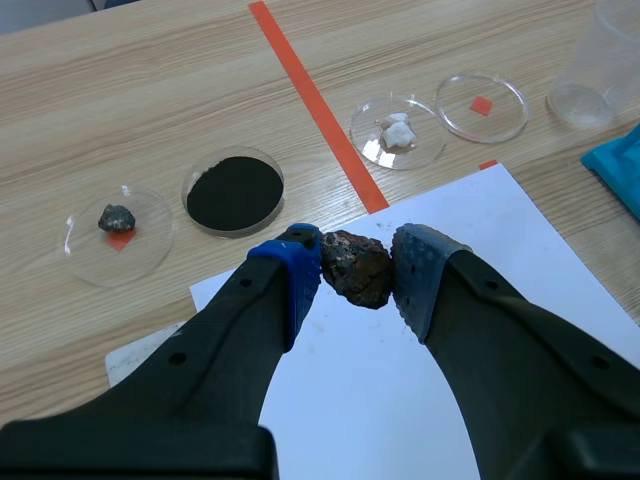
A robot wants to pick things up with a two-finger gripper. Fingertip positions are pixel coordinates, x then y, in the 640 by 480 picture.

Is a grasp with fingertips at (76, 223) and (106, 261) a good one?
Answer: No

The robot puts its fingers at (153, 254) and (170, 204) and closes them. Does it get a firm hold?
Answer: No

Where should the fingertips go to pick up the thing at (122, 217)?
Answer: [[113, 246], [126, 203]]

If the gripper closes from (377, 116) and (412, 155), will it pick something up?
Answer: Yes

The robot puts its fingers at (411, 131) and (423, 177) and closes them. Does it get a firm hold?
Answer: No

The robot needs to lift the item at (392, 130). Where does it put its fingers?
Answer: [[385, 104], [410, 166]]

